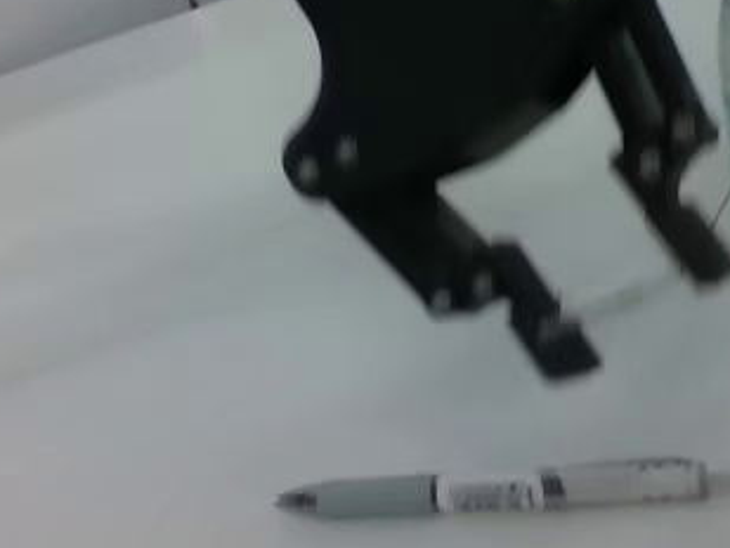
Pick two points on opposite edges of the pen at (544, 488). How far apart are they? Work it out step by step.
True size ≈ 13.8 cm
Endpoints: (277, 505), (706, 478)
Size in pixels = √((706 − 277)² + (505 − 478)²) = 430 px
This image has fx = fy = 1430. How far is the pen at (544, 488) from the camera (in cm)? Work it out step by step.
Distance from the camera = focal length × true size ÷ size in pixels = 1430 × 13.8 ÷ 430 = 45.9 cm
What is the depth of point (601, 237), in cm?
56.2
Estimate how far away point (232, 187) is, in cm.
66.1
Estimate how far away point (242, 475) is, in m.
0.485
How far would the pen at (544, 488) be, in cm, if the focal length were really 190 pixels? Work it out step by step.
Distance from the camera = focal length × true size ÷ size in pixels = 190 × 13.8 ÷ 430 = 6.1 cm
